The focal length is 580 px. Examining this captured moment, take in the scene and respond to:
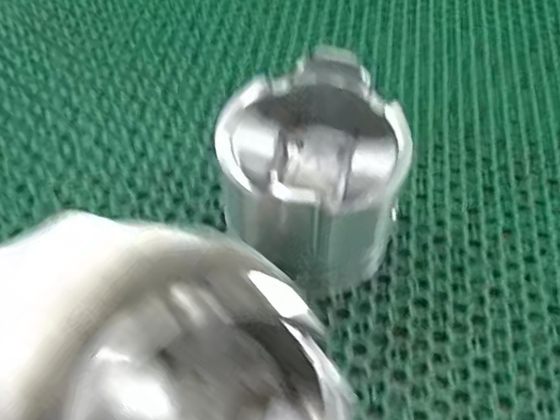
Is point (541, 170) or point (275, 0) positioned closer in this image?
point (541, 170)

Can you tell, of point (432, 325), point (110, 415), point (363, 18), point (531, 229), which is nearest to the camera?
point (110, 415)

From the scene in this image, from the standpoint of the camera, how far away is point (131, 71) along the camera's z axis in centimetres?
40.1

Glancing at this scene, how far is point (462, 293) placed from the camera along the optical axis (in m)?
0.307

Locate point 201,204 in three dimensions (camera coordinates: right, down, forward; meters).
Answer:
(-0.046, -0.003, 0.341)

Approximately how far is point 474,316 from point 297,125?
0.142 meters

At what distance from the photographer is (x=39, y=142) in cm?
36.4

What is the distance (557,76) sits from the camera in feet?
1.334

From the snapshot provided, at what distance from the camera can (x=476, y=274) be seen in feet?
1.032

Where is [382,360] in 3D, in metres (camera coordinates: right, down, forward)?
(0.052, 0.076, 0.287)

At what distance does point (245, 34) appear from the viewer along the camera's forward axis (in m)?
0.425

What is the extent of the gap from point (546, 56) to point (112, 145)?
31.4 centimetres

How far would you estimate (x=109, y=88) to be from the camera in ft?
1.280

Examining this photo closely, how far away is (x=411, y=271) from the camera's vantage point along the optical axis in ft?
1.034

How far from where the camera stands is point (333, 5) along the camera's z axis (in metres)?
0.445

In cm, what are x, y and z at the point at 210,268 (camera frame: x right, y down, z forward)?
(-2.3, 2.0, 19.4)

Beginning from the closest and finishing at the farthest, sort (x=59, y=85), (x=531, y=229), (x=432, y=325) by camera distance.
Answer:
(x=432, y=325), (x=531, y=229), (x=59, y=85)

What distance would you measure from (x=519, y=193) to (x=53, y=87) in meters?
0.308

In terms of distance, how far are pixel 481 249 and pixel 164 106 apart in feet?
0.718

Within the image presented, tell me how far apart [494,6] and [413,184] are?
0.197 meters

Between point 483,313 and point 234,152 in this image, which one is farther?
point 483,313

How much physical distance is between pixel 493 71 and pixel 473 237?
146 mm

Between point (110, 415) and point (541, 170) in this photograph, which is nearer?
point (110, 415)
